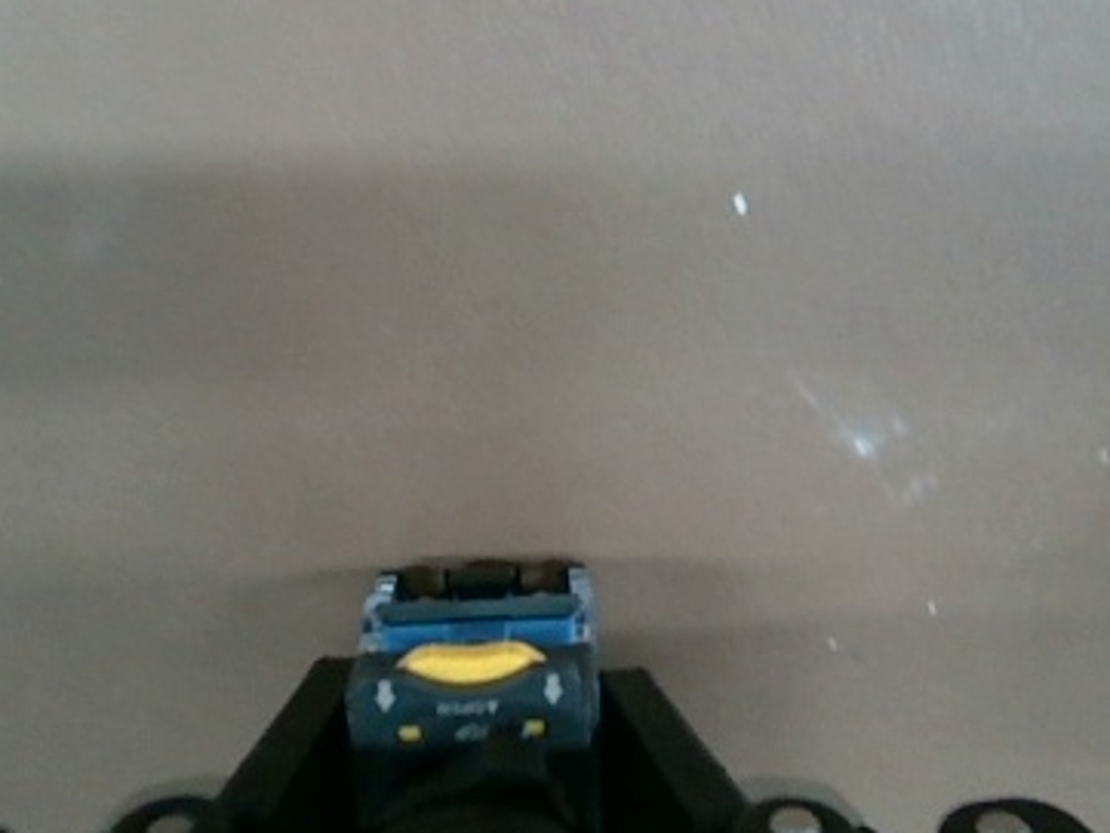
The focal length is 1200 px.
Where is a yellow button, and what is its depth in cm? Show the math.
Location: (487, 662)
Edge pixels: (404, 667), (542, 661)
Apparent size = √((542 - 404)² + (667 - 661)²) = 138 px
Actual size ≈ 1.6 cm
Depth = focal length · actual size / apparent size = 1200 · 1.6 / 138 = 13.9 cm
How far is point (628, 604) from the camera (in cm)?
17.3
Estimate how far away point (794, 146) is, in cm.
16.4
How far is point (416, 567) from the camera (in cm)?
17.0
